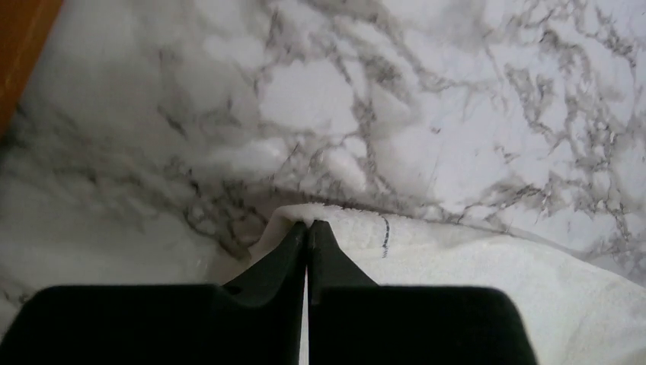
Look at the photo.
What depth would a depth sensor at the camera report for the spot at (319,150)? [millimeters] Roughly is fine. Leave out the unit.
183

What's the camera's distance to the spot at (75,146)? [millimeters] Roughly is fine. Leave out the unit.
132

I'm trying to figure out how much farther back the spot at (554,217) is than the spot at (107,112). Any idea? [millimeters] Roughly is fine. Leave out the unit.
181

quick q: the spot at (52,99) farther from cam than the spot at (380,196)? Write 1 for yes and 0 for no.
0

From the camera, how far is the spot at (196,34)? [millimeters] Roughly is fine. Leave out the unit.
144

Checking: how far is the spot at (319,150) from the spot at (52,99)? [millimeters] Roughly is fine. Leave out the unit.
117

